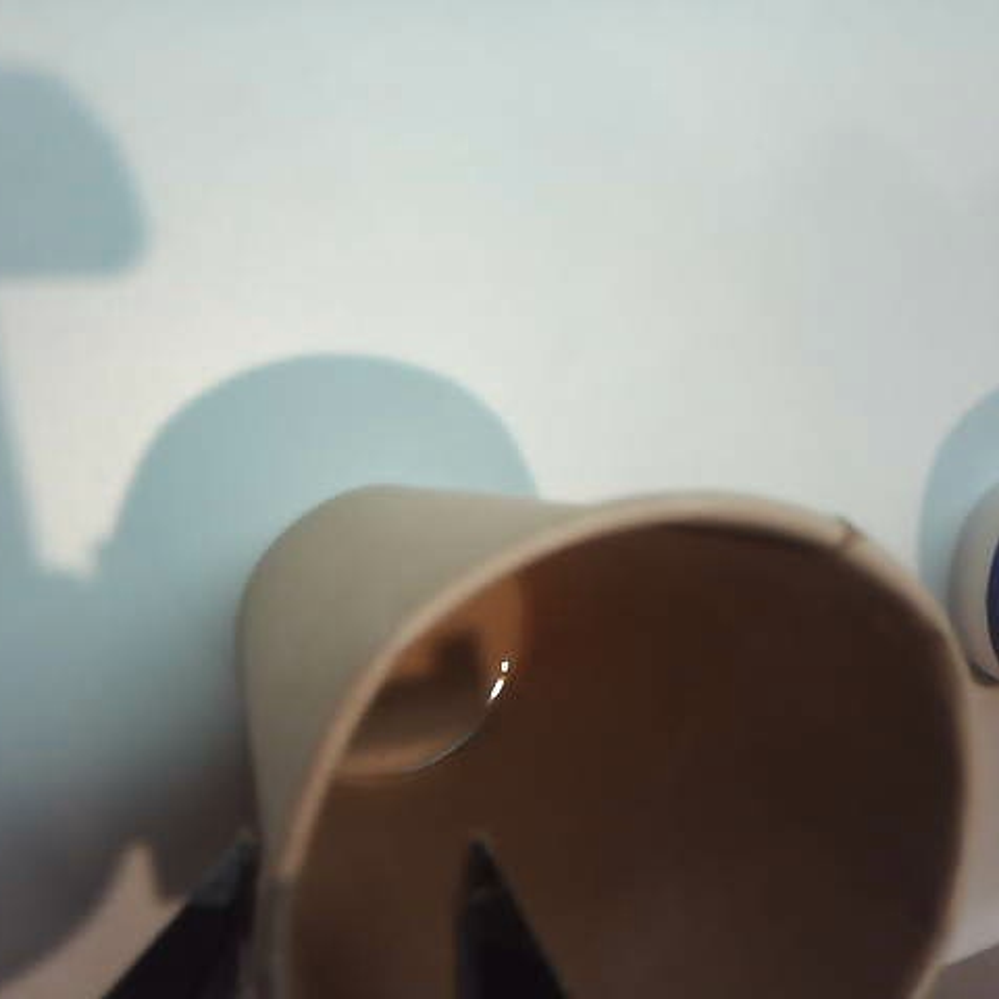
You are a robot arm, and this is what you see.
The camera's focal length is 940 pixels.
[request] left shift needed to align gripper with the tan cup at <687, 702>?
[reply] No
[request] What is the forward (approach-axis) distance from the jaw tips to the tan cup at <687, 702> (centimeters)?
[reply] The tan cup at <687, 702> is 4.7 centimeters ahead.
